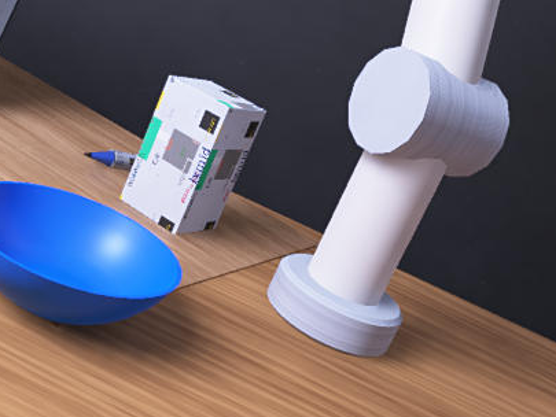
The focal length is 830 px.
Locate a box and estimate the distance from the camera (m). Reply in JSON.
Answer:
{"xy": [191, 155], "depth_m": 0.705}

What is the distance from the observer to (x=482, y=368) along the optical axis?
2.463ft

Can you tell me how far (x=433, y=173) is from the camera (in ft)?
2.066

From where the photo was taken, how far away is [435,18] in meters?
0.614

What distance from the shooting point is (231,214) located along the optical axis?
84.2 cm

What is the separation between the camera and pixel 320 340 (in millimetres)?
640

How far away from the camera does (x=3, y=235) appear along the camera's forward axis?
537mm

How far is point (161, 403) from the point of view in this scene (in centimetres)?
47.0

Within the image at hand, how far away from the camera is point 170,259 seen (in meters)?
0.549

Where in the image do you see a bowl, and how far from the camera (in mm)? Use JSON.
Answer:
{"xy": [65, 253], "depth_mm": 565}
